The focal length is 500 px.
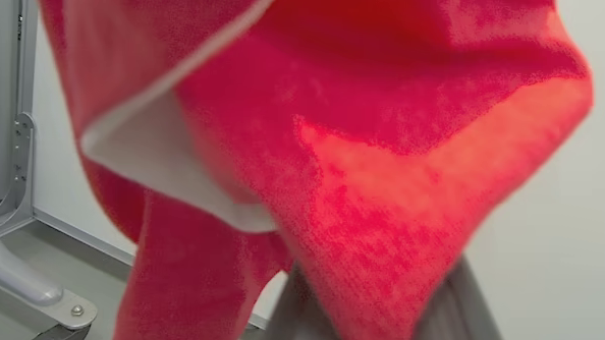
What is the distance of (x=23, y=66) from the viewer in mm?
755

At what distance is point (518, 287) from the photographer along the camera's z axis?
0.602 meters

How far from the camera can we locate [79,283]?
86.9 centimetres

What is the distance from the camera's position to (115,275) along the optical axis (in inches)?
35.29

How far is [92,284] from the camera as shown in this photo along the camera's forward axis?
874mm

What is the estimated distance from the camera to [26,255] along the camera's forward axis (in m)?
0.890

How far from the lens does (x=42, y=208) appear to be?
866 mm

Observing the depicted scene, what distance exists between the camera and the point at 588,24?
46.9 cm

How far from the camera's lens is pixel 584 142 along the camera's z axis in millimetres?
512

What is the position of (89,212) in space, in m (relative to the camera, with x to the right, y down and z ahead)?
(-0.329, 0.063, 0.829)

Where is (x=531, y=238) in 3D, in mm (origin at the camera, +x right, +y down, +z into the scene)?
(271, 83, 575)

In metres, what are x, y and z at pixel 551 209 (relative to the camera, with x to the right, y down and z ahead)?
(0.287, 0.047, 0.553)
